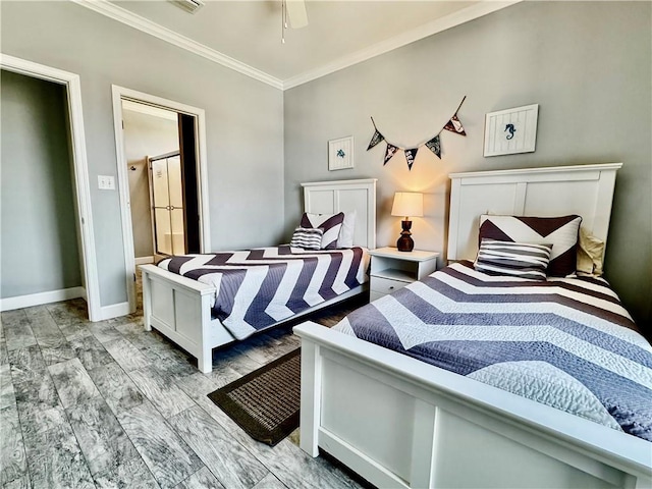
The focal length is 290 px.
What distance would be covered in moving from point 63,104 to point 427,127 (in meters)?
3.82

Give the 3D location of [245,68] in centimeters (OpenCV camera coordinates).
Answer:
(-97, -210, 343)

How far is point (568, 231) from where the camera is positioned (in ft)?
6.28

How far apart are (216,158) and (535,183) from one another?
3.11m

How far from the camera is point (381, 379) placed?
947 millimetres

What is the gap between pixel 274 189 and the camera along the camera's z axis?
3.96m

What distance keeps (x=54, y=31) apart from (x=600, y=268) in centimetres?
432

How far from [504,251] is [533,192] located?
2.06 feet

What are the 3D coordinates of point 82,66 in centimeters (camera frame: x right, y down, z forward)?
(-201, -146, 236)

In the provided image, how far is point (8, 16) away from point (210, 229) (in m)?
2.14

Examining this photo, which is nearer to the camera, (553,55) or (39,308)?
(553,55)

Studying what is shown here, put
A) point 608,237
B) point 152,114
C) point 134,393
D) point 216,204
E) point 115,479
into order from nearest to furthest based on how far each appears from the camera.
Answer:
point 115,479 → point 134,393 → point 608,237 → point 216,204 → point 152,114

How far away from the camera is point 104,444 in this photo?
1253 millimetres

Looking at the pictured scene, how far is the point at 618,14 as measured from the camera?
1.88 meters

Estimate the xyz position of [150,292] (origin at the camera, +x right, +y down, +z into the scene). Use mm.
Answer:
(-1410, 388, 2303)

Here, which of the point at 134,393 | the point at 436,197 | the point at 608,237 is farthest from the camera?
the point at 436,197

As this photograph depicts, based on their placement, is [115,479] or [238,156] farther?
[238,156]

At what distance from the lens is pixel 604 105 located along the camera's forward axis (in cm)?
196

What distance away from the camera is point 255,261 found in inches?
93.4

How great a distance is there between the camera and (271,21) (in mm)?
2574

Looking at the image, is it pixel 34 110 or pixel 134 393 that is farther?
pixel 34 110

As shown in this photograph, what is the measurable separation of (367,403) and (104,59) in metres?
3.31

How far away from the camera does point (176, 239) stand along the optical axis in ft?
15.5
